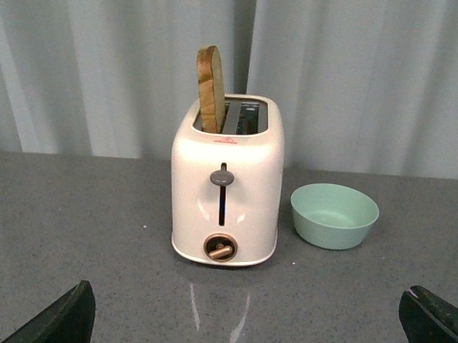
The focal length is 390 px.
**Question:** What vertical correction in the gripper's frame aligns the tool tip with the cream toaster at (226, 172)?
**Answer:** 8.6 centimeters down

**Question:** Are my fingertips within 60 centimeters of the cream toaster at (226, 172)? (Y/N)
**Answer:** Y

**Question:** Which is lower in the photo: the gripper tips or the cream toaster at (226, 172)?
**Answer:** the gripper tips

